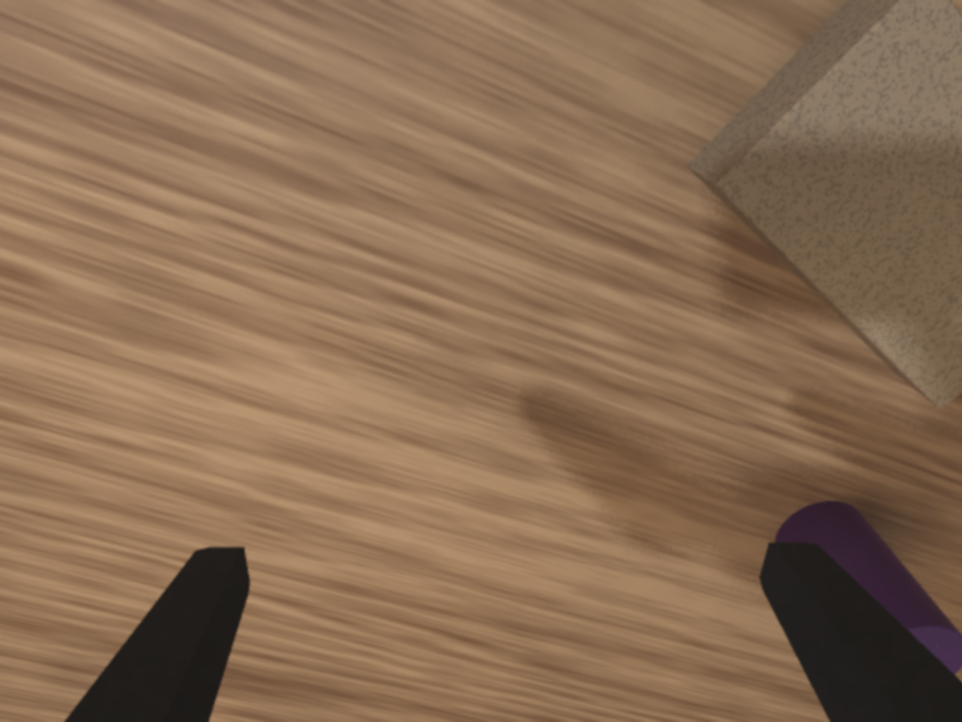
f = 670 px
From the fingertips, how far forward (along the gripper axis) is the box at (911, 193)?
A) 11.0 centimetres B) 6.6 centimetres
A) 11.0 centimetres
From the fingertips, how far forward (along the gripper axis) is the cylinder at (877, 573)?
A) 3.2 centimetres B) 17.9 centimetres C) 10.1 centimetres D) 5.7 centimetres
C) 10.1 centimetres
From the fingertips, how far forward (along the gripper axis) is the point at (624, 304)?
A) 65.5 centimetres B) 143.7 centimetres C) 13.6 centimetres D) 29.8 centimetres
C) 13.6 centimetres
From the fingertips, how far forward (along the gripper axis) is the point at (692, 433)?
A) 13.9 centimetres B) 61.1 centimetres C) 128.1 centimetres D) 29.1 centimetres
A) 13.9 centimetres
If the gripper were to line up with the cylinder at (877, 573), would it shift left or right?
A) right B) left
A) right
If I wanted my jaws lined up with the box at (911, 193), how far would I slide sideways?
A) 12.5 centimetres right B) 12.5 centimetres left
A) 12.5 centimetres right
